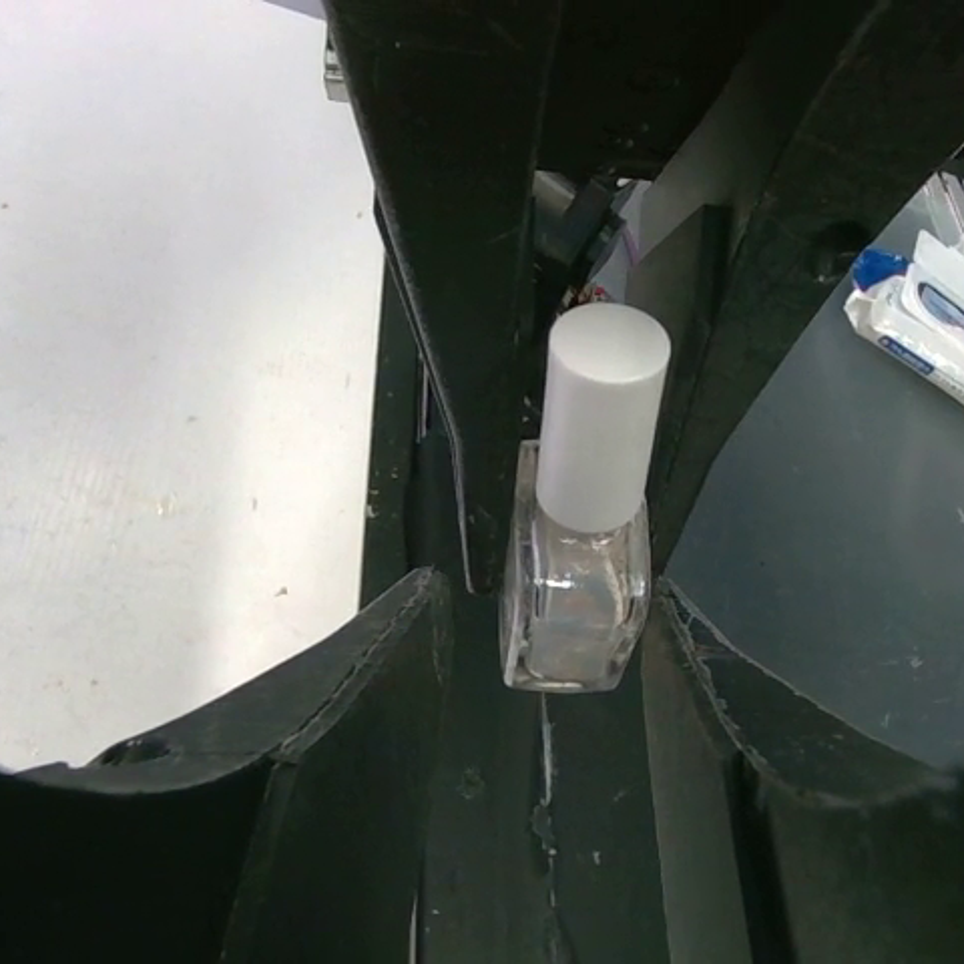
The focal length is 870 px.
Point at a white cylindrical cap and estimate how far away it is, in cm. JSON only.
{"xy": [609, 346], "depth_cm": 10.9}
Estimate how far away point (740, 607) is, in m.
0.535
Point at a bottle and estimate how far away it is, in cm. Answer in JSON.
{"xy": [579, 563], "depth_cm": 13.0}
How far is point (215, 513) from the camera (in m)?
0.435
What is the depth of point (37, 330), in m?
0.445
